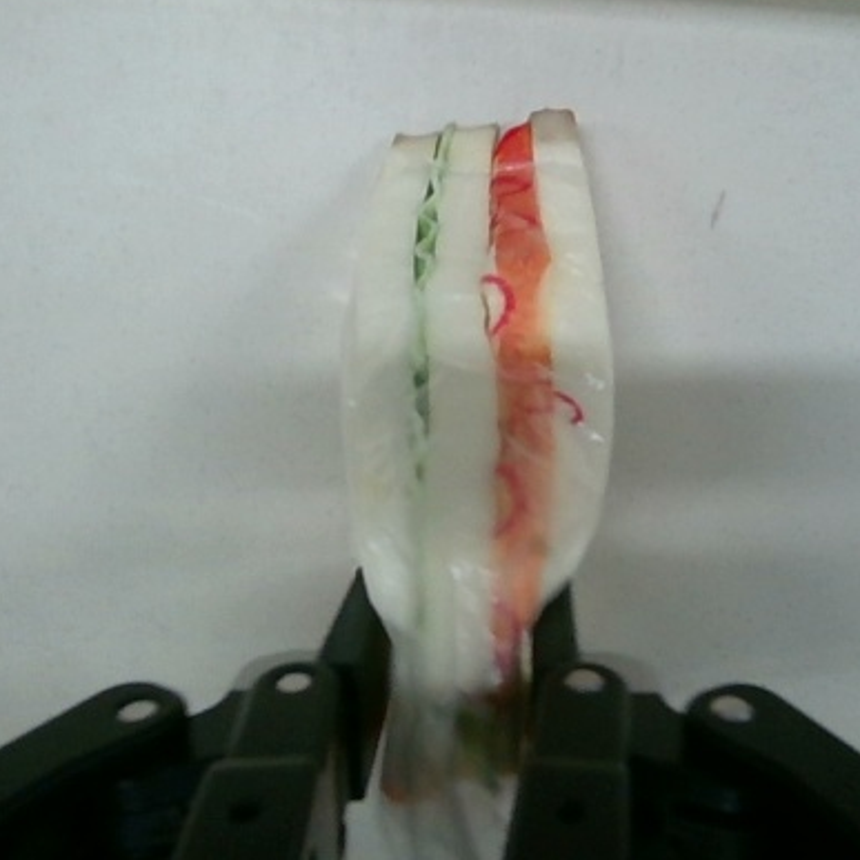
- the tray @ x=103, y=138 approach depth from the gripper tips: 6.3 cm
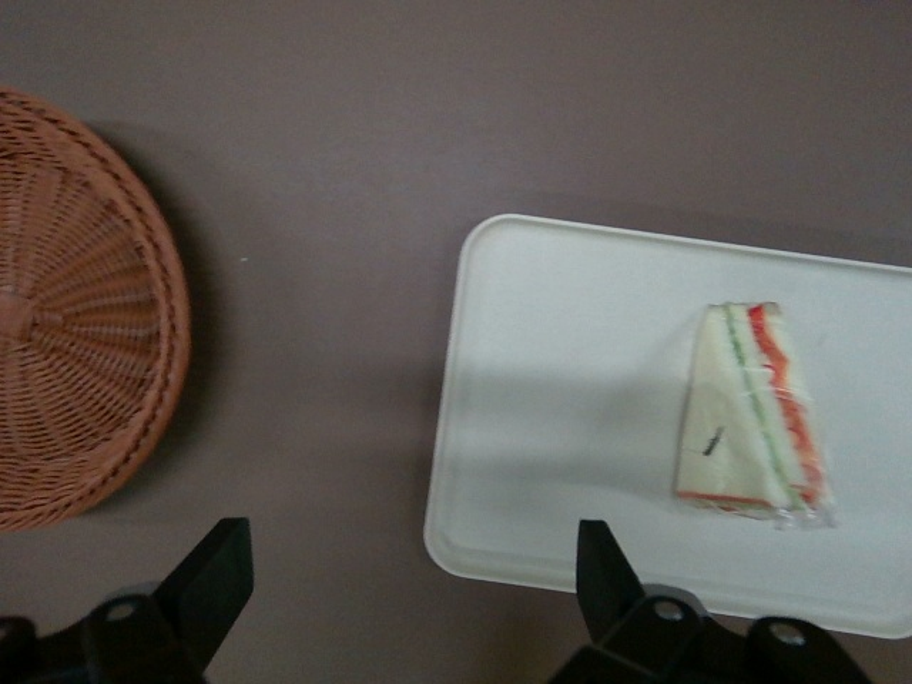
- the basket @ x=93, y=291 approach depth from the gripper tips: 24.4 cm
